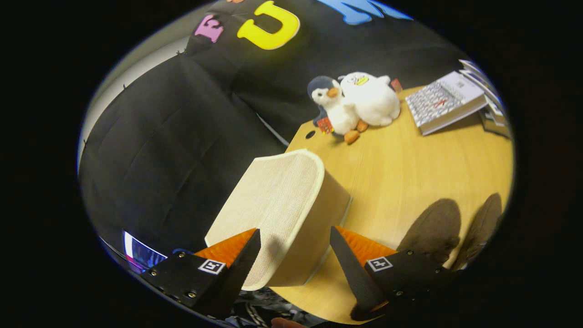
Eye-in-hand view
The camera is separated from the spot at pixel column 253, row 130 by 965 mm.
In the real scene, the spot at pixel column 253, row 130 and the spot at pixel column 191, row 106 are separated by 490 mm, point to point.
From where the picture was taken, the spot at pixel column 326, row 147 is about 524 mm away.
